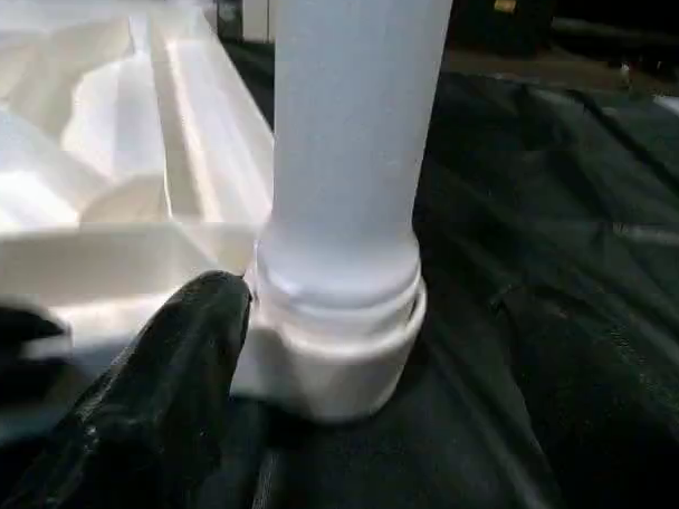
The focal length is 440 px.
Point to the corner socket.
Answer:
[337, 363]

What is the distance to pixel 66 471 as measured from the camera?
0.051 metres

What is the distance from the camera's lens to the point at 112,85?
0.337 meters

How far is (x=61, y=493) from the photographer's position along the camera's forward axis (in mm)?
50

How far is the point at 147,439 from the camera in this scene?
2.19 inches

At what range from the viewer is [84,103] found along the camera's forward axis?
0.309 metres
